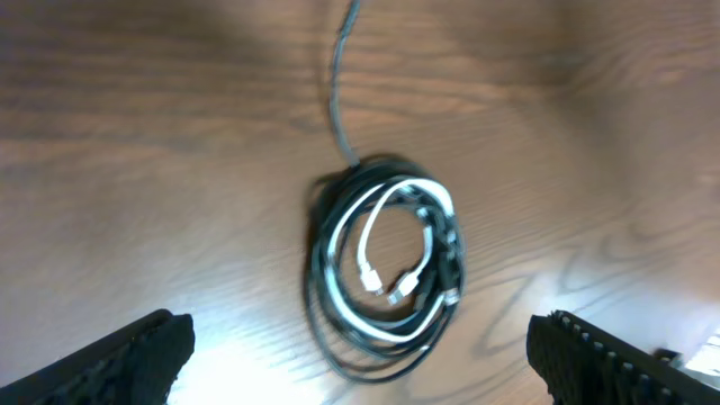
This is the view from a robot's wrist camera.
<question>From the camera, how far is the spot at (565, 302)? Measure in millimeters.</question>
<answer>about 421 mm</answer>
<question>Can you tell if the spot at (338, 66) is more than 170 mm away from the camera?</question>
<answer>yes</answer>
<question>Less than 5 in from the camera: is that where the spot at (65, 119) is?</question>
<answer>no</answer>
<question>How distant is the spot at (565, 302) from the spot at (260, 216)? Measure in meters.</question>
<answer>about 0.366 m</answer>
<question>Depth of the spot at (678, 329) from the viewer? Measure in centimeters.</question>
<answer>about 56.8 cm</answer>
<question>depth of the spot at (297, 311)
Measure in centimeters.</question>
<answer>about 26.0 cm</answer>
